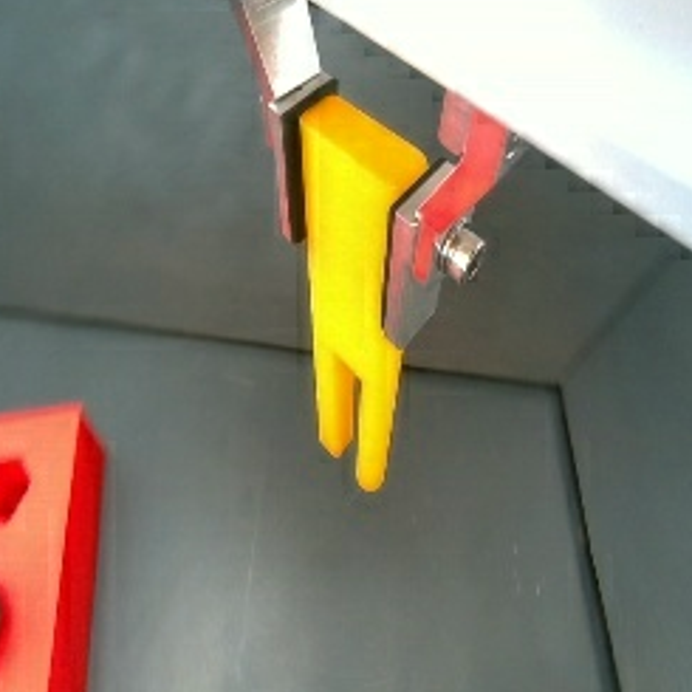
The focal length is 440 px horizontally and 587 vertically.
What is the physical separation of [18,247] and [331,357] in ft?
1.119

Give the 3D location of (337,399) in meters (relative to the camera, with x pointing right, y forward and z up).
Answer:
(-0.004, 0.211, -0.019)

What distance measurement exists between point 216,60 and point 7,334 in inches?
10.11

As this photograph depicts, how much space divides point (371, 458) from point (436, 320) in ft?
0.622

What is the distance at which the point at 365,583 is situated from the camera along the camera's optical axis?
12.30 inches

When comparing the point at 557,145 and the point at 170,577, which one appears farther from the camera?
the point at 170,577

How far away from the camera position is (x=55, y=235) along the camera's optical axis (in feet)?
1.216

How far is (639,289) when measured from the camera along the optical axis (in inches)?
14.72

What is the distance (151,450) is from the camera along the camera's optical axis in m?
0.342

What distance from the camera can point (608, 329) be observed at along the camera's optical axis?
14.94 inches

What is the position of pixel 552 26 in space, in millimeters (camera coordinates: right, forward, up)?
(30, 65, 35)

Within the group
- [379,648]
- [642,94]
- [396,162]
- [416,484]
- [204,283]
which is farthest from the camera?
[204,283]

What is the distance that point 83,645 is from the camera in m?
0.271

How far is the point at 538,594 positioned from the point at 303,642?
0.557 ft

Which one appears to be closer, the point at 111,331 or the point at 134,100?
the point at 134,100

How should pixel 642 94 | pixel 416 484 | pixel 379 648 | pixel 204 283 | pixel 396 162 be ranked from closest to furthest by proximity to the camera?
pixel 642 94 → pixel 396 162 → pixel 379 648 → pixel 416 484 → pixel 204 283

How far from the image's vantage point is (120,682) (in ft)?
0.894

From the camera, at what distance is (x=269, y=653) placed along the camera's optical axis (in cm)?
28.8

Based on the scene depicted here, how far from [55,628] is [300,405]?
0.200 metres

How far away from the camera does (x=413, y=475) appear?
1.154ft

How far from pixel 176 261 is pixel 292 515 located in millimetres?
189

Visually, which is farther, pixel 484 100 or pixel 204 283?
pixel 204 283

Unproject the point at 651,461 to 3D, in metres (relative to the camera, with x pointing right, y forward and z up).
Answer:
(0.222, 0.323, -0.063)
